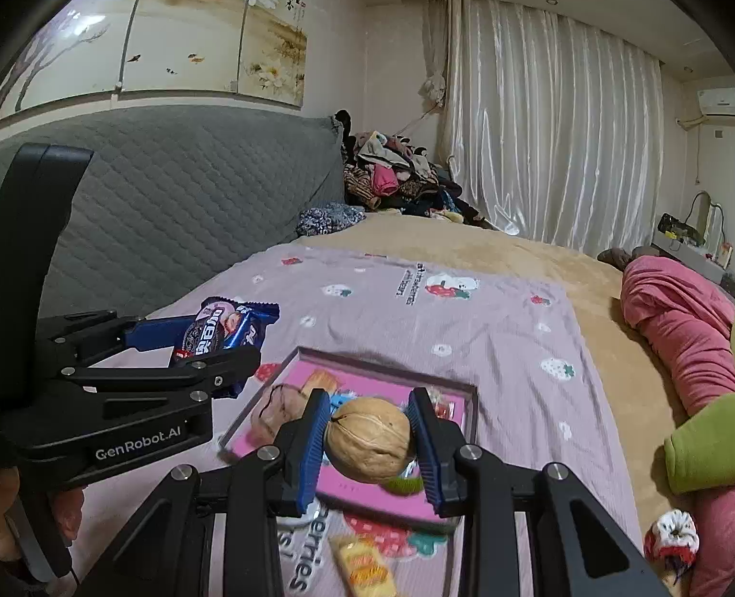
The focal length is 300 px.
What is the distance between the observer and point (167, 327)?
0.156 meters

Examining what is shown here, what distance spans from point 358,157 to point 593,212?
6.821ft

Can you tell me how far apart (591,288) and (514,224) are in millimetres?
1412

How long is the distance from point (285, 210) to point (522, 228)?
6.194 ft

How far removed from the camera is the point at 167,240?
691mm

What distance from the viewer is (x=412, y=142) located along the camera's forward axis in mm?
2356

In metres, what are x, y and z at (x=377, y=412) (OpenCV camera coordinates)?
(0.003, 0.040, 0.097)

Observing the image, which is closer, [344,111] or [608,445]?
[608,445]

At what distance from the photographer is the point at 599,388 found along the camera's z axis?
0.410m

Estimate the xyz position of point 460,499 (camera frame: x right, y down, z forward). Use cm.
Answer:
(2.3, 4.9, 5.7)

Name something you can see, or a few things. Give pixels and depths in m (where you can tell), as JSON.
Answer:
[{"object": "yellow wrapped snack", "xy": [369, 578]}, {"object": "strawberry sheet", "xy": [422, 316], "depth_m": 0.629}, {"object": "pink tray", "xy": [468, 413], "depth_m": 0.394}, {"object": "walnut", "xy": [369, 439], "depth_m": 0.090}]

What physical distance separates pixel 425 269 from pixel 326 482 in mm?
679

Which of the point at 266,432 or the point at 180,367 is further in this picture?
the point at 266,432

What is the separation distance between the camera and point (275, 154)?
1.124 metres

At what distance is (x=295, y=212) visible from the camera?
1.272 m

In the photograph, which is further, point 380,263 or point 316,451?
point 380,263

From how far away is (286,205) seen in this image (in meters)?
1.214

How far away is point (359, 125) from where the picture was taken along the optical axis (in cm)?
234.5
